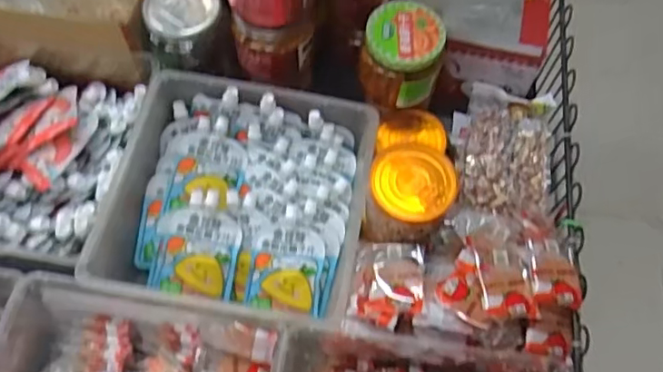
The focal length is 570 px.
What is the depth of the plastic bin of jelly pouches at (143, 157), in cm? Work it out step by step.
Opposite edges: (115, 173), (363, 214)
Physical size ≈ 31.9 cm
Size in the image = sqrt((363 - 115)^2 + (214 - 173)^2) = 251 px
Distance = focal length * physical size / size in the image = 570 * 31.9 / 251 = 72.4 cm
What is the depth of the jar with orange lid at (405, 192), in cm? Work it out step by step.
Opposite edges: (410, 143), (410, 241)
Physical size ≈ 11.6 cm
Size in the image = 241 - 143 = 98 px
Distance = focal length * physical size / size in the image = 570 * 11.6 / 98 = 67.5 cm
